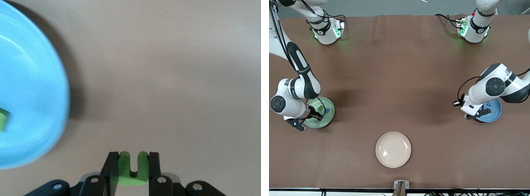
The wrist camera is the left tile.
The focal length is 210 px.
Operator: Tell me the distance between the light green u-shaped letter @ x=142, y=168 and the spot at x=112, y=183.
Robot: 2.5 cm
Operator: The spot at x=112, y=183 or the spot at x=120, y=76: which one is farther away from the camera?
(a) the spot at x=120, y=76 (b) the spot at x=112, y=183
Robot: a
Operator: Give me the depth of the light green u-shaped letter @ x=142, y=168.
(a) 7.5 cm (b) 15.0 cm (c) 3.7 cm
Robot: b
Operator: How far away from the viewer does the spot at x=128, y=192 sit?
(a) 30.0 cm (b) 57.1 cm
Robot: a
